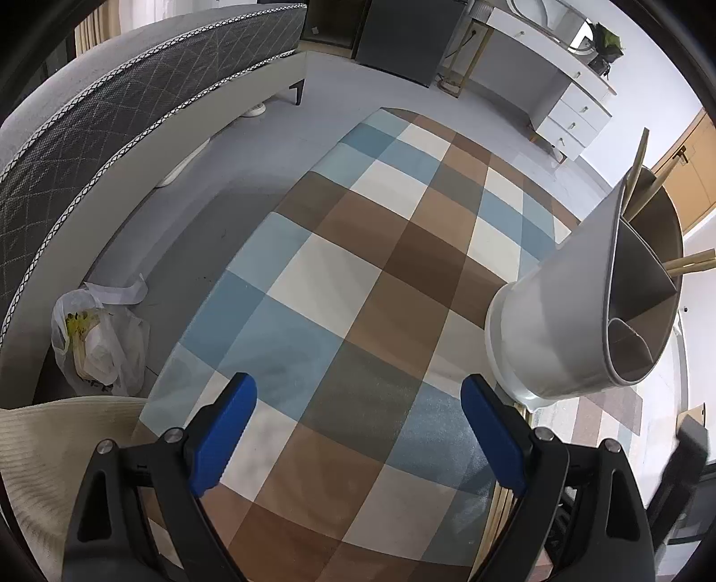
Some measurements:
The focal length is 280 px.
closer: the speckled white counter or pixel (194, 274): No speckled white counter visible.
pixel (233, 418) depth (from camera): 87 millimetres.
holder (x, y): (569, 313)
